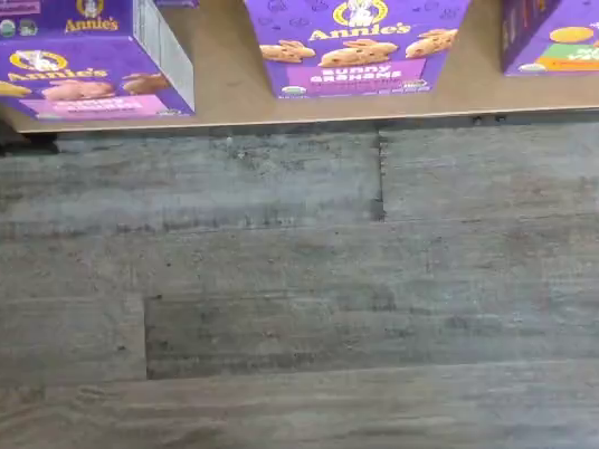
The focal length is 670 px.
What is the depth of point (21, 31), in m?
0.401
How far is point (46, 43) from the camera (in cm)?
40.4
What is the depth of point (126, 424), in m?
0.659
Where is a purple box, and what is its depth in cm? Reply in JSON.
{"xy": [324, 47], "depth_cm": 47.4}
